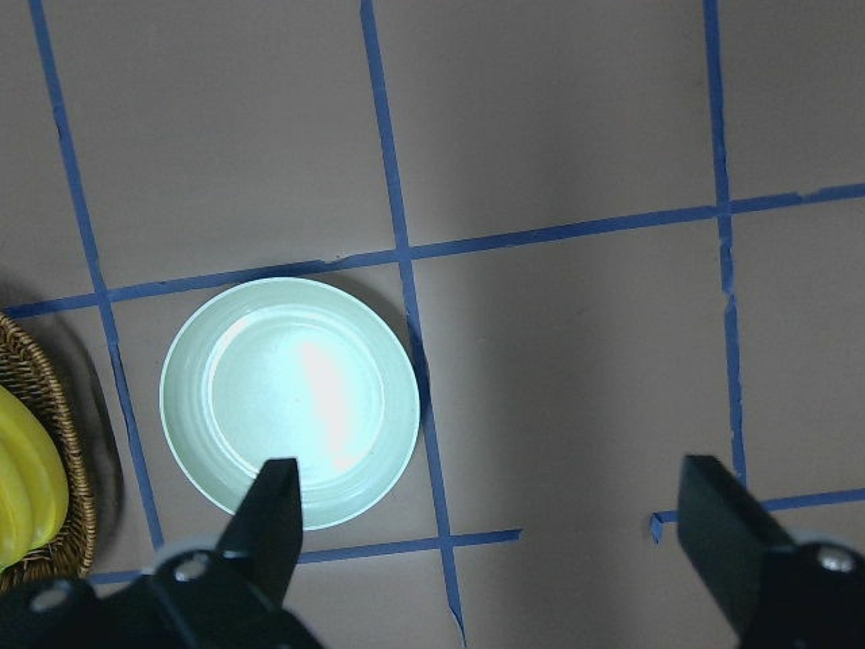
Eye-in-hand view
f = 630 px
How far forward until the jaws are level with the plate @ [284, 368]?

I'd say 12.4 in.

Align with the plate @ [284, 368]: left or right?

Left, that's it.

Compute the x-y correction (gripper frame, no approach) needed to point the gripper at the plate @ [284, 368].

The gripper should go 5.5 in left and 2.5 in down.

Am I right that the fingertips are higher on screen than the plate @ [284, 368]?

No.

